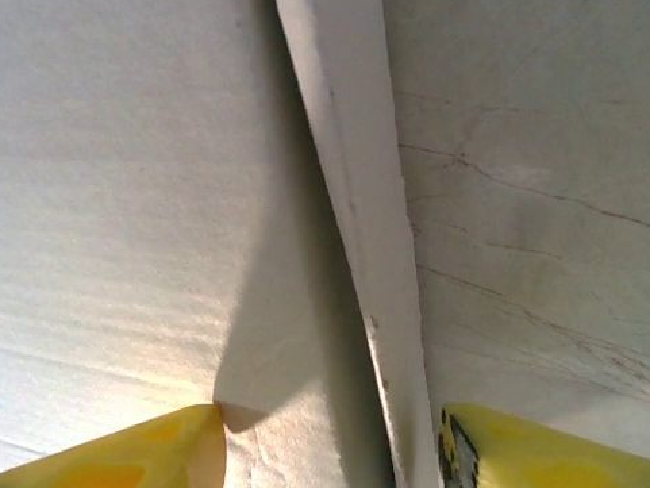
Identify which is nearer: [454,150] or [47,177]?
[454,150]

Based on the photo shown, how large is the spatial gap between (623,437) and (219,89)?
0.325 feet

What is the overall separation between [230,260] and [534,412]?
0.228 ft

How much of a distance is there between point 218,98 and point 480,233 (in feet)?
0.158

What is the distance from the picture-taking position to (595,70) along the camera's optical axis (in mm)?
68

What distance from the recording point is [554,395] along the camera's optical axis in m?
0.105

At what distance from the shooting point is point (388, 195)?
0.287 ft

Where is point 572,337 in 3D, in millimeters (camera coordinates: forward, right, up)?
(95, 44, -17)

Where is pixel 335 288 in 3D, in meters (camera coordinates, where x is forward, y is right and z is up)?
(0.095, 0.002, -0.008)

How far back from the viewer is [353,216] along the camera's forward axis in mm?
82

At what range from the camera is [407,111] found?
0.082 m

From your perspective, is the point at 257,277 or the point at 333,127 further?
the point at 257,277

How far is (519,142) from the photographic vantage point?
78 millimetres

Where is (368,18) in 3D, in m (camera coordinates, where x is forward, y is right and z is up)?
(0.074, 0.006, 0.032)

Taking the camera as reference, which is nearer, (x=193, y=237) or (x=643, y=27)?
(x=643, y=27)

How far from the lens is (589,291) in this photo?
87 millimetres

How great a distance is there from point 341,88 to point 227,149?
22 mm

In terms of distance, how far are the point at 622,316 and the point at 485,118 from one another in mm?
41

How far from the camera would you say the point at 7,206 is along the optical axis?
11.2 centimetres

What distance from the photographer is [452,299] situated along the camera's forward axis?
10.1 cm

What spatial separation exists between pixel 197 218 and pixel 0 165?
47 mm
